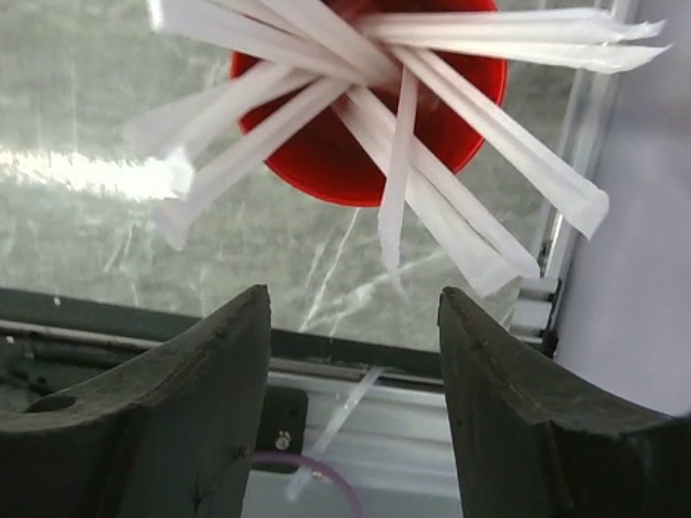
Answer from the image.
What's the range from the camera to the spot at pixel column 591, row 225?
174 millimeters
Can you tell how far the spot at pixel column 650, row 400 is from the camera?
325 millimeters
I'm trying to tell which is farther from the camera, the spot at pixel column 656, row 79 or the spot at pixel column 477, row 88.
The spot at pixel column 656, row 79
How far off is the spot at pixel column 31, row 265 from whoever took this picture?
410 millimeters
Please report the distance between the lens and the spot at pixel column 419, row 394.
437 millimeters
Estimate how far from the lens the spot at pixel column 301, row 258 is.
403 millimeters
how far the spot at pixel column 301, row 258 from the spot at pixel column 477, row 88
199 millimeters
